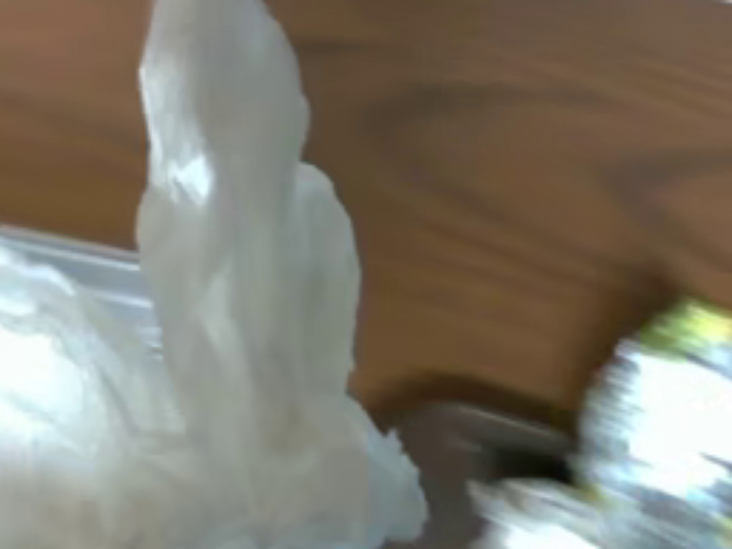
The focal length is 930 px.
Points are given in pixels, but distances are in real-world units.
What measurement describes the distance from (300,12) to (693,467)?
0.250 m

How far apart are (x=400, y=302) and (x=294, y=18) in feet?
0.456

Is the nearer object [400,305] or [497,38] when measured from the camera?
[400,305]

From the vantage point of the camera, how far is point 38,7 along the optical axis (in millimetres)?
400

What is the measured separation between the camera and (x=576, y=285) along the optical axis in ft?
1.323

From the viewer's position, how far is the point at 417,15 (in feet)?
1.408

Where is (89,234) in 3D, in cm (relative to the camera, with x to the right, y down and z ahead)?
(-11.5, -1.7, 37.2)

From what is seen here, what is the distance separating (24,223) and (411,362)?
16.9cm

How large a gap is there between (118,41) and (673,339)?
0.266 meters

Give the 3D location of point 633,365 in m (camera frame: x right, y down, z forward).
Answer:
(0.098, 0.034, 0.361)

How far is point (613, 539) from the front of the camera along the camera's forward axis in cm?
32.3

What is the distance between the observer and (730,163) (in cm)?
43.2

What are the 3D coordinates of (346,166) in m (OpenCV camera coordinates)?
(-0.010, -0.046, 0.402)

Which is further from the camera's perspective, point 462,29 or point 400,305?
point 462,29

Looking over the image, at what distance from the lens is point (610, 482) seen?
34.5cm

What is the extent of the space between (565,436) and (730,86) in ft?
0.599

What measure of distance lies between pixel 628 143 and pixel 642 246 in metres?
0.047

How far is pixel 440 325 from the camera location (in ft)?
1.273

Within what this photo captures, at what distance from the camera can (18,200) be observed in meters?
0.371

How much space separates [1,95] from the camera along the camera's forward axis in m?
0.385
